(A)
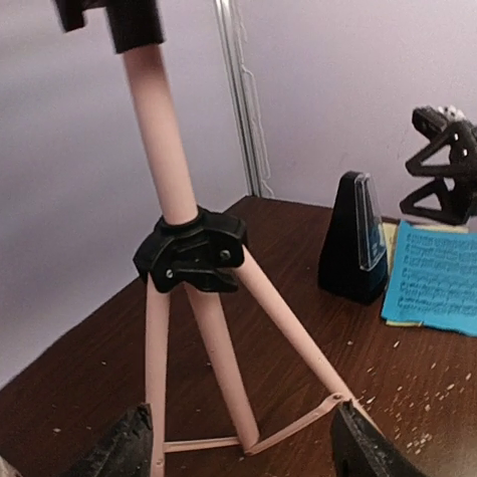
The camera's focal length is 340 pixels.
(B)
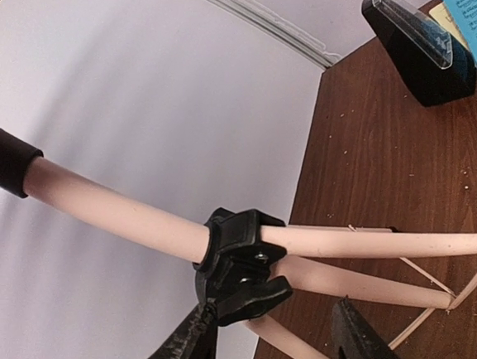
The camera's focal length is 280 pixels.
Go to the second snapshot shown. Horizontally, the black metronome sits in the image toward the right.
